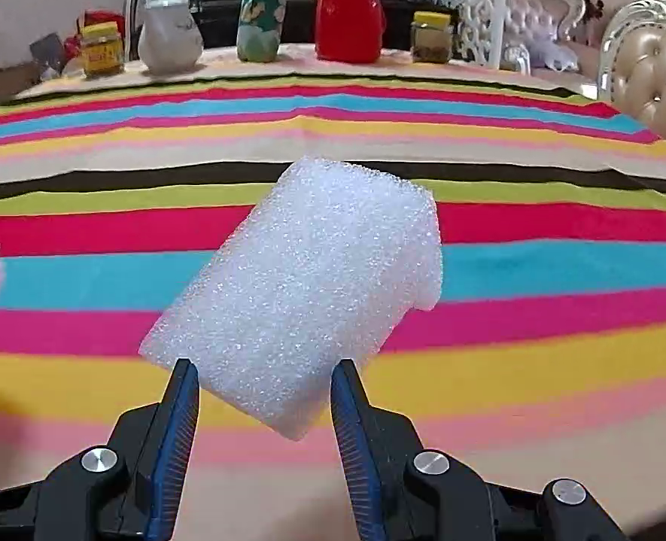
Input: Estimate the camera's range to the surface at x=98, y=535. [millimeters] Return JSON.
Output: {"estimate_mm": 58}
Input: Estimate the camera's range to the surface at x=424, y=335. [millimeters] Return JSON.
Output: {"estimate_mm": 267}
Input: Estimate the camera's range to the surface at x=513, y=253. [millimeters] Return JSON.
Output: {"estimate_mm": 343}
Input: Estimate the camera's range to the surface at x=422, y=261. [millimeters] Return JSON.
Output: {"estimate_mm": 137}
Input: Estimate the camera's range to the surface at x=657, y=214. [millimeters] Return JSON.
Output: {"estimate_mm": 425}
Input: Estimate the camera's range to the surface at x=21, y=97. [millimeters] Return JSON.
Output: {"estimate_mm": 717}
